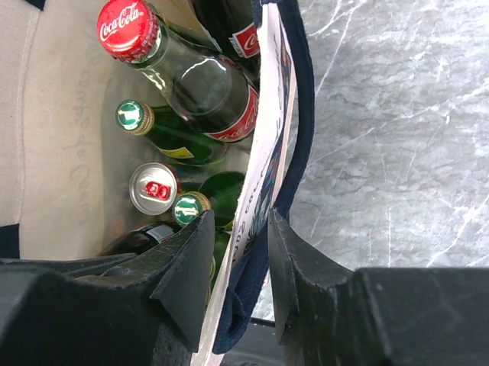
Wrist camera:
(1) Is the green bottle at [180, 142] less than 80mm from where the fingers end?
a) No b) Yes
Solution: a
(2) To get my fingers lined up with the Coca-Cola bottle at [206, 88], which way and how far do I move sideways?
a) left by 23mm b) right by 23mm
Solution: a
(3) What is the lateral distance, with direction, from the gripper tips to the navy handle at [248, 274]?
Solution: Right by 4mm
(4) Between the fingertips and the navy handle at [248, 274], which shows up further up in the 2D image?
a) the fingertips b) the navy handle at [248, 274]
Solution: a
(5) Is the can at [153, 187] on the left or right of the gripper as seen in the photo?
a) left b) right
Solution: a
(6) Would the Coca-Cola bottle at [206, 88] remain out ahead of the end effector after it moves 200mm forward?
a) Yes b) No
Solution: b
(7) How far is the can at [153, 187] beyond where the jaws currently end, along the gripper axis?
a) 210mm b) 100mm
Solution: b
